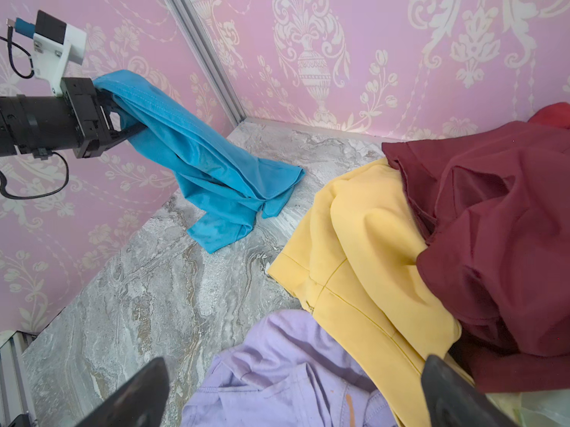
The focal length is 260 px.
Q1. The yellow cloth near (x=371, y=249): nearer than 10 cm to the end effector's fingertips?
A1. Nope.

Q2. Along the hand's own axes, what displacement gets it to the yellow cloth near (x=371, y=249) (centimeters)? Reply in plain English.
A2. The fingertips will meet the yellow cloth near (x=371, y=249) after a gripper-frame move of 7.6 cm right, 4.0 cm down and 14.0 cm forward.

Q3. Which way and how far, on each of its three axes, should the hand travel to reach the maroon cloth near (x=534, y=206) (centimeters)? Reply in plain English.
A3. You'd move 17.0 cm right, 1.7 cm up and 10.1 cm forward.

